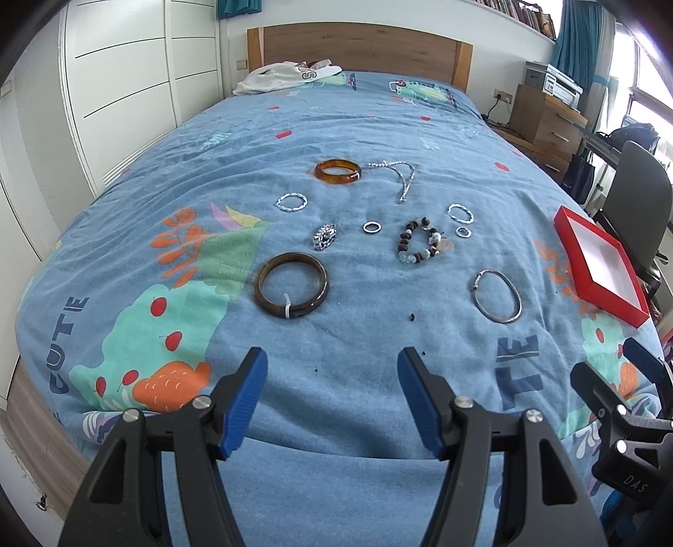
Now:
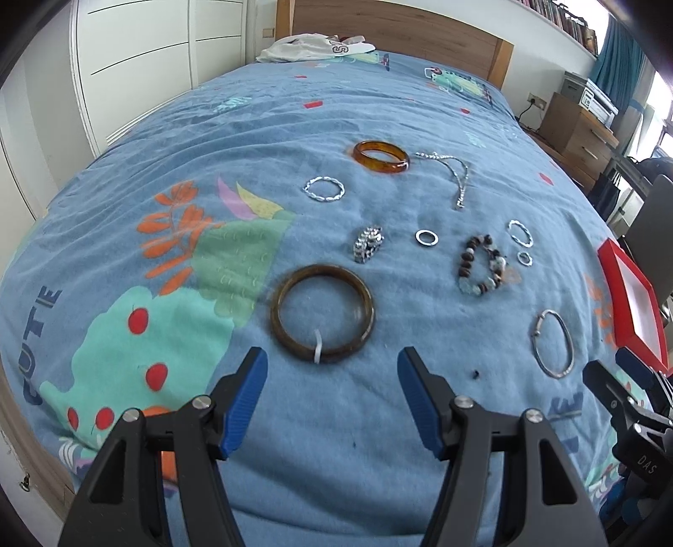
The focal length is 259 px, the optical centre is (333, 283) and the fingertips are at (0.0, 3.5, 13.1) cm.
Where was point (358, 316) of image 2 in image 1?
[317, 285]
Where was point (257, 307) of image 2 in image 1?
[245, 287]
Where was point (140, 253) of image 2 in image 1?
[156, 262]
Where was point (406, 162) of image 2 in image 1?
[358, 173]
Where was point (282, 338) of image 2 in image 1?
[263, 303]
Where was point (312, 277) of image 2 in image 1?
[283, 263]
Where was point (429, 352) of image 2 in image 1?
[373, 305]
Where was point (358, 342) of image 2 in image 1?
[315, 300]
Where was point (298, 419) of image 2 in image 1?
[274, 353]
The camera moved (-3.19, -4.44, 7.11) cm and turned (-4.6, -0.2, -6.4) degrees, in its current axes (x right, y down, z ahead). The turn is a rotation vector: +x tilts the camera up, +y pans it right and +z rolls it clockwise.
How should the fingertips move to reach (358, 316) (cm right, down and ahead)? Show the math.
Same point in image 1: (317, 285)
Lens distortion: small
Without the rotation = (317, 285) rotated by (4.6, 0.2, 6.4) degrees = (319, 262)
Disparity in y = 262 - 316 = -54 px
Pixels from centre = 262 - 283 = -21 px
Depth = (focal length * move down - pixels from centre * move ahead) / disparity = (259 * (-4.44) - (-21) * 7.11) / (-54) = (-1149.96 - (-149.31)) / (-54) = -1000.65 / (-54) = 18.5 cm
Right of the camera = (x - centre x) * depth / focal length = (358 - 333) * 18.5 / 259 = 1.8 cm
Down from the camera = (y - centre y) * depth / focal length = (316 - 283) * 18.5 / 259 = 2.4 cm
Offset = (right, down, depth) - fingertips = (1.8, 2.4, 18.5) - (0.0, 3.5, 13.1) = (1.8, -1.1, 5.4) cm
Between the fingers? no
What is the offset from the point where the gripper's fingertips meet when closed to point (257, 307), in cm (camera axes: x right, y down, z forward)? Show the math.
Same point in image 1: (245, 287)
Lens distortion: small
Without the rotation = (245, 287) rotated by (4.6, 0.2, 6.4) degrees = (247, 256)
Disparity in y = 256 - 307 = -51 px
Pixels from centre = 256 - 283 = -27 px
Depth = (focal length * move down - pixels from centre * move ahead) / disparity = (259 * (-4.44) - (-27) * 7.11) / (-51) = (-1149.96 - (-191.97)) / (-51) = -957.99 / (-51) = 18.8 cm
Right of the camera: about -5.7 cm
Down from the camera: about 1.8 cm
Offset = (right, down, depth) - fingertips = (-5.7, 1.8, 18.8) - (0.0, 3.5, 13.1) = (-5.7, -1.7, 5.7) cm
Between the fingers? no
